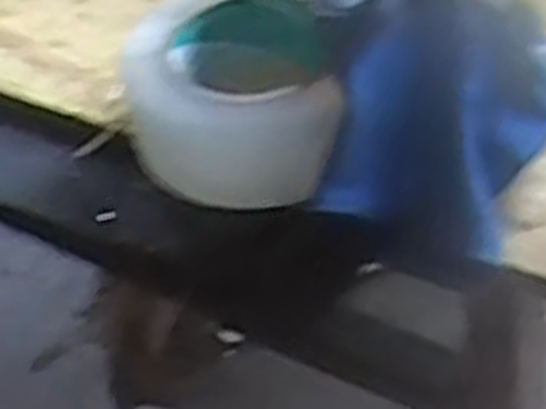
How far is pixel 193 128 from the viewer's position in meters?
0.496

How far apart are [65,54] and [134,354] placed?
372 millimetres

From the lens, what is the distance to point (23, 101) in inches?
22.64

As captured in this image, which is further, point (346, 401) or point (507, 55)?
point (346, 401)

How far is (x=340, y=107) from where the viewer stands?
46.8 cm

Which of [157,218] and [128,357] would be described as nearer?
[157,218]

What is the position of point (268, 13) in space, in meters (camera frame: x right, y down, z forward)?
(-0.002, -0.091, 0.530)

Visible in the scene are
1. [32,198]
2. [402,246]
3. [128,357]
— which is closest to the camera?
[402,246]

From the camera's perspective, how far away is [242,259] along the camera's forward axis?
0.509 m

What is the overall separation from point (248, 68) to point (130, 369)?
473mm

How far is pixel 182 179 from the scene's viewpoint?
0.513m

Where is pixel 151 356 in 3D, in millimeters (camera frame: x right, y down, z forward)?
(-99, 124, 913)

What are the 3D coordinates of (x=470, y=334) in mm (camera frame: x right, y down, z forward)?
(145, 96, 803)

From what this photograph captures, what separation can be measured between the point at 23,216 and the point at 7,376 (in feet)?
1.762

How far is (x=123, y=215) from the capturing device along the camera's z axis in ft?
1.697

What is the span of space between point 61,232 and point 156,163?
60 millimetres

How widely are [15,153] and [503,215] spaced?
24.6 cm

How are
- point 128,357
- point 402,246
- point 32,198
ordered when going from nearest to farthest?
point 402,246 → point 32,198 → point 128,357

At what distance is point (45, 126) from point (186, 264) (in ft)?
0.387

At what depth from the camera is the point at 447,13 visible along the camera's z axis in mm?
478

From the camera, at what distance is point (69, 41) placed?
0.604 m

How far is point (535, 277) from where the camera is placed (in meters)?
0.452

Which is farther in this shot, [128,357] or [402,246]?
[128,357]
